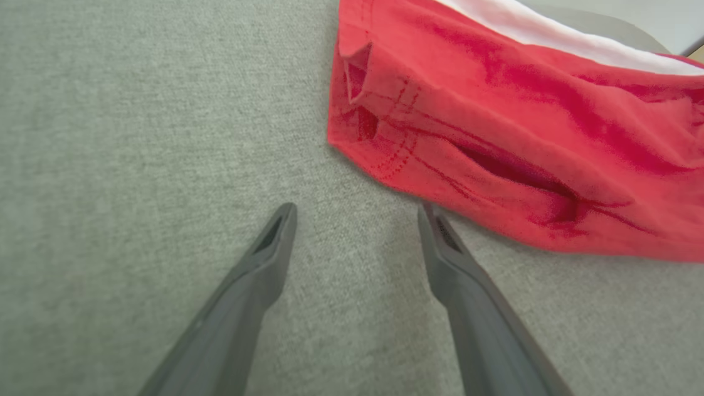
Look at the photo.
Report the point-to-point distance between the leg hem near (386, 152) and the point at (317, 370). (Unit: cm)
6.9 centimetres.
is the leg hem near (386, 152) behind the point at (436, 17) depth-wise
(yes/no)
No.
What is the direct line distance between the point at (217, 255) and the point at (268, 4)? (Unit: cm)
12.4 centimetres.
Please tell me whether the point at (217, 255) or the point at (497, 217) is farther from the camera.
The point at (497, 217).
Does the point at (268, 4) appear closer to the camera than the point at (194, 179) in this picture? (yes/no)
No.
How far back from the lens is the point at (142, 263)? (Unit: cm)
7.9 centimetres.
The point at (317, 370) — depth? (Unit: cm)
8.0 centimetres.
